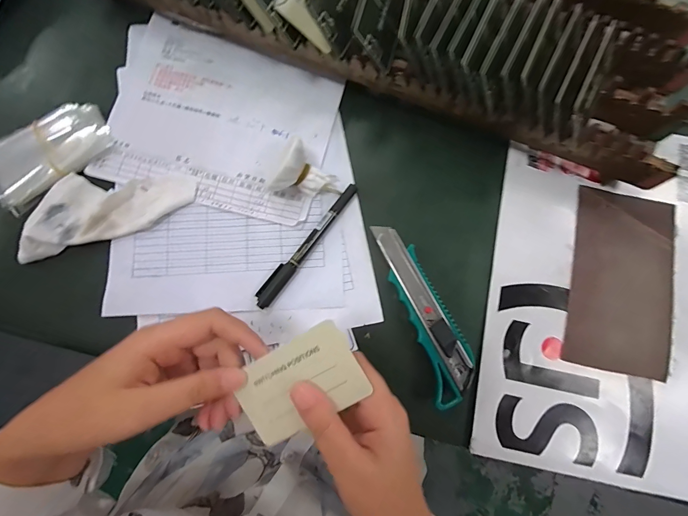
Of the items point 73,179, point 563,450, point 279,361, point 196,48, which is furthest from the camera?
point 196,48

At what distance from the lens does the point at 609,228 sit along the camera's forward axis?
12.19 inches

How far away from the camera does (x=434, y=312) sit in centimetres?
28.7

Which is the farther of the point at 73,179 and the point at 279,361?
the point at 73,179

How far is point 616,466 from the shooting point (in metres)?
0.274

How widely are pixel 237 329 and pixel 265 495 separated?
0.214m

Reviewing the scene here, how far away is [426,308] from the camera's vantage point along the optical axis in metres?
0.289

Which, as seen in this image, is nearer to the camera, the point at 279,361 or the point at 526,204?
the point at 279,361

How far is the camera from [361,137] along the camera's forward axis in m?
0.333

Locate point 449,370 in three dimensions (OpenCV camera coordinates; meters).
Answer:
(0.086, 0.092, 0.275)

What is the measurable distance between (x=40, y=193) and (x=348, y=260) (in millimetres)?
293

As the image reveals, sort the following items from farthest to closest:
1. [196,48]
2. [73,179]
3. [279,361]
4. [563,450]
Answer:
[196,48] → [73,179] → [563,450] → [279,361]

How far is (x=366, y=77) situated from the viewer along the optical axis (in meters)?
0.308

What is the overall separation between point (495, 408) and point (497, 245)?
142 mm

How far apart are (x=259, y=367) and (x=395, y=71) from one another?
26.3 centimetres

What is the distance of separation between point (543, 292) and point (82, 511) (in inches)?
16.76

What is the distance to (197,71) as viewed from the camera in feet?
1.119

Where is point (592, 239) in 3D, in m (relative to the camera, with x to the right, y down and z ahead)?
(0.225, -0.016, 0.305)

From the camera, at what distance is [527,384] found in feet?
0.945

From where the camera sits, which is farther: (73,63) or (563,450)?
(73,63)

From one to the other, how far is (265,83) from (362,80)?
0.330 ft

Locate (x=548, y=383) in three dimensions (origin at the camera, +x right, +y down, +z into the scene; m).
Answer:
(0.176, 0.107, 0.289)

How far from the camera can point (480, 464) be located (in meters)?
0.921
